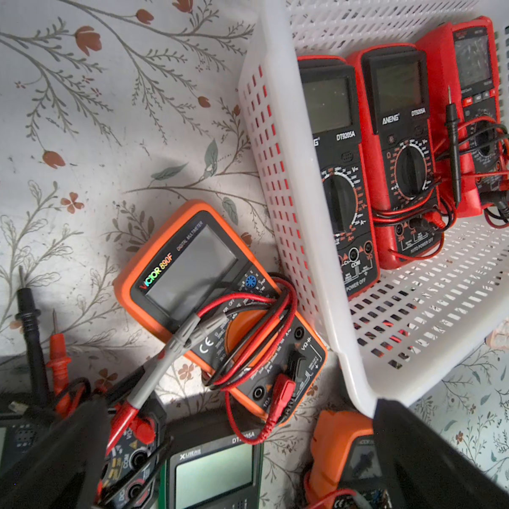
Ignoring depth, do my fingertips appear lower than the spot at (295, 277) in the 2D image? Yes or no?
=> yes
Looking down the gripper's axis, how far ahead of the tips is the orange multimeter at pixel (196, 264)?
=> 9.6 centimetres
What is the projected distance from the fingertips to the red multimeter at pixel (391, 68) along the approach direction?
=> 22.3 centimetres
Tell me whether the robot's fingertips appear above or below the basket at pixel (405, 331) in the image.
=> below
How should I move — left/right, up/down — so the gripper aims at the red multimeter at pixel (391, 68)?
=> 13.2 centimetres right / 11.1 centimetres up
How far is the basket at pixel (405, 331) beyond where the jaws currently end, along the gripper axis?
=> 11.1 centimetres
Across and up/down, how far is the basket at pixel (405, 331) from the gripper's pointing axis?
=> 13.2 centimetres right / 6.3 centimetres down
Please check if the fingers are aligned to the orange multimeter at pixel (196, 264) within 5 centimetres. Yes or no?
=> yes
